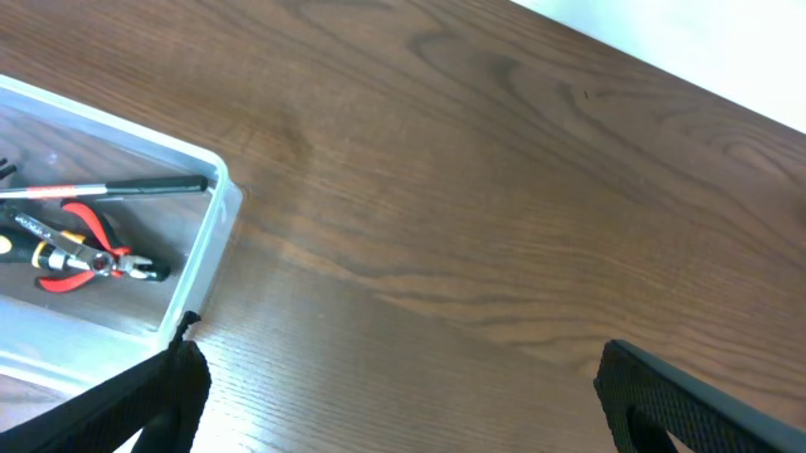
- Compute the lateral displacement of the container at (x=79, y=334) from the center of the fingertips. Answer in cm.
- Roughly 28.9 centimeters to the left.
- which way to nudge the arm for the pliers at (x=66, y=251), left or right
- Left.
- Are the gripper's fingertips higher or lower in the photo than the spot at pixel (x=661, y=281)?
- In the photo, the gripper's fingertips appear lower than the spot at pixel (x=661, y=281).
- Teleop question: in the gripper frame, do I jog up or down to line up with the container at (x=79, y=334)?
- It's down in the gripper's frame.
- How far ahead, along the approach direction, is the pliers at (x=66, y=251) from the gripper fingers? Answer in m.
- Looks like 0.228 meters.
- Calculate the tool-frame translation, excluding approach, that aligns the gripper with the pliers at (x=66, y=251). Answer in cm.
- The gripper should go 28.3 centimeters to the left and 9.1 centimeters down.
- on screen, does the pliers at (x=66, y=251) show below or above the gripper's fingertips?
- In the camera image, the pliers at (x=66, y=251) is above the gripper's fingertips.
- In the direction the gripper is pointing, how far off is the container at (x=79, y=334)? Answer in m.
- Still 0.216 meters.
